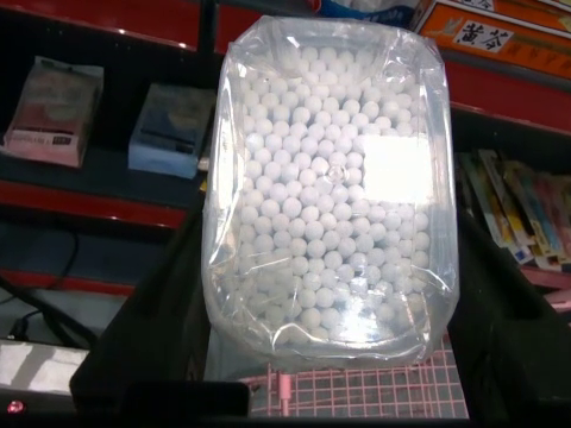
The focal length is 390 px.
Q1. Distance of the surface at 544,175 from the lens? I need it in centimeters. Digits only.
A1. 87.9

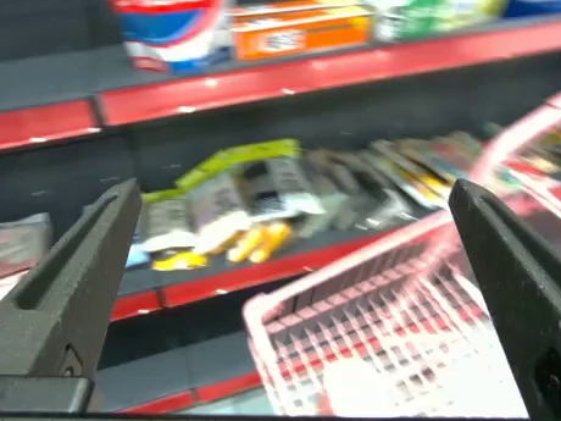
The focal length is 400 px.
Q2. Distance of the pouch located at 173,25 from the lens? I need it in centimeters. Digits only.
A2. 47.6

